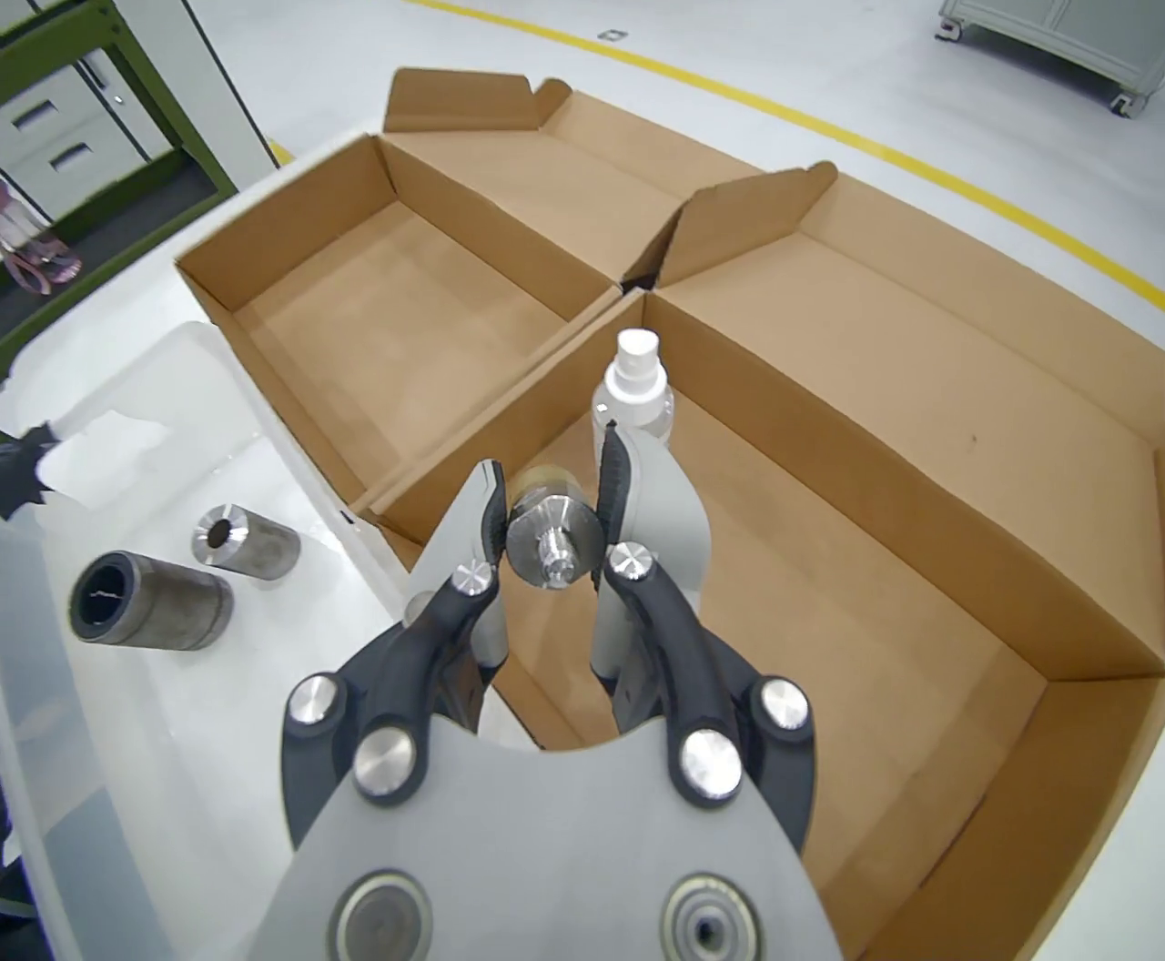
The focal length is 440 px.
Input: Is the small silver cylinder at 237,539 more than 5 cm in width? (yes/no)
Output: no
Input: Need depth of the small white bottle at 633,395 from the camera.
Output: 18.1 cm
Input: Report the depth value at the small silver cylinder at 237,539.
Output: 25.3 cm
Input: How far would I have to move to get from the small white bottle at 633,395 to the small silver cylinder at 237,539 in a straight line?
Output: 24.4 cm
